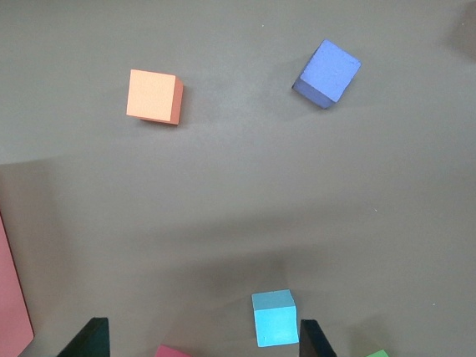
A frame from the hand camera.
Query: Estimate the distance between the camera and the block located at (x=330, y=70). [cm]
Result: 41.8 centimetres
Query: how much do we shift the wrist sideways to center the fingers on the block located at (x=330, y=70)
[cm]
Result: right by 14.5 centimetres
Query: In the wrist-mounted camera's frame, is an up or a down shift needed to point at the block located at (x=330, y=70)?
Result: up
